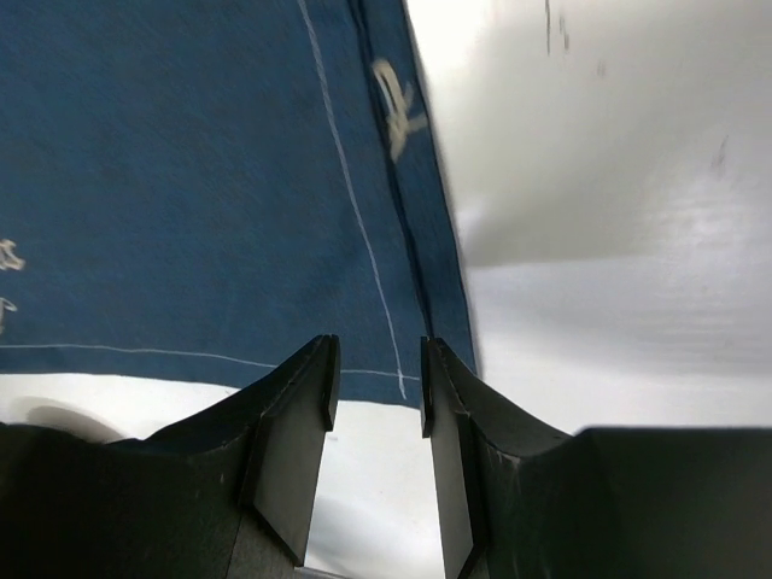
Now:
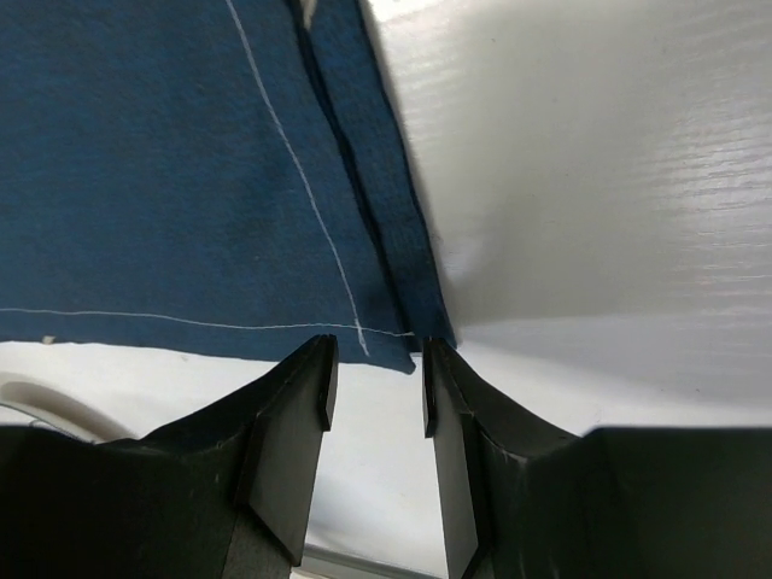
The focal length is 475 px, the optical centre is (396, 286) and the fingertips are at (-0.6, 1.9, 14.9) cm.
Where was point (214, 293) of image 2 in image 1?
[274, 340]
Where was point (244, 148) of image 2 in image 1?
[327, 235]
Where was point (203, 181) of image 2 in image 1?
[286, 255]
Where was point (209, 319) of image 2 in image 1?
[264, 360]
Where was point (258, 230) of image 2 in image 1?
[326, 295]
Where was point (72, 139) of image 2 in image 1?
[174, 212]
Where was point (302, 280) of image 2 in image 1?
[356, 335]
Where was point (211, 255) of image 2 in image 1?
[281, 310]
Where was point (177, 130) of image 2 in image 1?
[271, 216]
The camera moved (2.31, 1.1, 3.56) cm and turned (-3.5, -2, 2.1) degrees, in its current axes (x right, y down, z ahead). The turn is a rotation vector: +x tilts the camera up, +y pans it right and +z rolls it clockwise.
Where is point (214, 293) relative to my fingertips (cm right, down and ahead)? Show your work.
Same point in image 1: (274, 340)
Lens distortion: small
Corrected for the turn = (274, 340) rotated by (3.5, 2, -2.1) degrees = (294, 315)
Shift in x = 294 − 214 = 80 px
Pixels from centre = 294 − 396 = -102 px
Depth = (focal length × move right − pixels from centre × move ahead) ÷ shift = (475 × 2.31 − (-102) × 3.56) ÷ 80 = (1097.25 − (-363.12)) ÷ 80 = 1460.37 ÷ 80 = 18.3 cm
Right of the camera = (x − centre x) × depth ÷ focal length = (214 − 396) × 18.3 ÷ 475 = -7.0 cm
Down from the camera = (y − centre y) × depth ÷ focal length = (293 − 286) × 18.3 ÷ 475 = 0.3 cm
From the fingertips = (right, down, depth) − fingertips = (-7.0, 0.3, 18.3) − (-0.6, 1.9, 14.9) = (-6.4, -1.6, 3.4) cm
Between the fingers? no
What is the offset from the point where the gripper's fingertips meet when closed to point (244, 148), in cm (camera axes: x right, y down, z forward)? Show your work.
Same point in image 1: (327, 235)
Lens distortion: small
Corrected for the turn = (327, 235) rotated by (3.5, 2, -2.1) degrees = (341, 208)
Shift in x = 341 − 244 = 97 px
Pixels from centre = 341 − 396 = -55 px
Depth = (focal length × move right − pixels from centre × move ahead) ÷ shift = (475 × 2.31 − (-55) × 3.56) ÷ 97 = (1097.25 − (-195.8)) ÷ 97 = 1293.05 ÷ 97 = 13.3 cm
Right of the camera = (x − centre x) × depth ÷ focal length = (244 − 396) × 13.3 ÷ 475 = -4.3 cm
Down from the camera = (y − centre y) × depth ÷ focal length = (148 − 286) × 13.3 ÷ 475 = -3.9 cm
From the fingertips = (right, down, depth) − fingertips = (-4.3, -3.9, 13.3) − (-0.6, 1.9, 14.9) = (-3.7, -5.8, -1.6) cm
Between the fingers? no
